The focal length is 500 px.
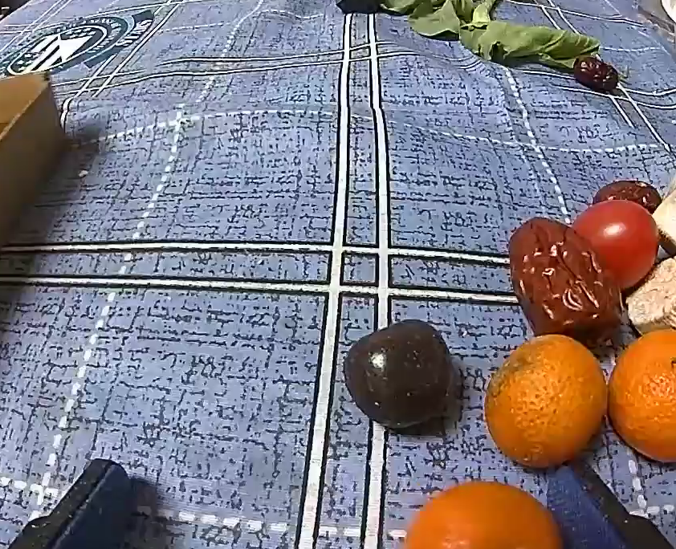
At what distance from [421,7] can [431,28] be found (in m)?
0.037

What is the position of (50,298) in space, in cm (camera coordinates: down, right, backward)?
(0.6, -9.7, -14.6)

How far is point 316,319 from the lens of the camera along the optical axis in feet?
0.461

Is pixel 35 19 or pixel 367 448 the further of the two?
pixel 35 19

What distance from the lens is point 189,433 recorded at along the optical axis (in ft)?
0.382

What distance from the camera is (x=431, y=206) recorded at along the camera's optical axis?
0.558 ft

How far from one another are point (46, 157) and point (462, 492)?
8.24 inches

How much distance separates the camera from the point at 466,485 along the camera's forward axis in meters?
0.087

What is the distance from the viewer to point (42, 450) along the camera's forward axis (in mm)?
111

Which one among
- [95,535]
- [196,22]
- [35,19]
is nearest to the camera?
[95,535]

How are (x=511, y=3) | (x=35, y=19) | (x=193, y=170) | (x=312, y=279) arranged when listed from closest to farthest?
(x=312, y=279), (x=193, y=170), (x=511, y=3), (x=35, y=19)

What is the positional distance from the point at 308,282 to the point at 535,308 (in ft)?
0.218

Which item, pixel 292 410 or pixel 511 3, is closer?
pixel 292 410

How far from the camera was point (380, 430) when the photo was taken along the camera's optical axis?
117 mm

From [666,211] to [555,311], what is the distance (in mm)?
59

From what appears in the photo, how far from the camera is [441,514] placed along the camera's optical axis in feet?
0.269

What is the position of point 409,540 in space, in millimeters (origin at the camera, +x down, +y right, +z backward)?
(50, 14, -83)

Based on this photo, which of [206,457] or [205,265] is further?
[205,265]

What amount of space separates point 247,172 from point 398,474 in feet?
0.406

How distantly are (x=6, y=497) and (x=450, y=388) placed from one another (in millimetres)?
122

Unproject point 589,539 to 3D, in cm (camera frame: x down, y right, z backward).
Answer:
(5.2, 5.1, -7.9)

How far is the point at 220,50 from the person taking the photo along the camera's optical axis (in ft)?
0.864

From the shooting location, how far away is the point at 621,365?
109mm
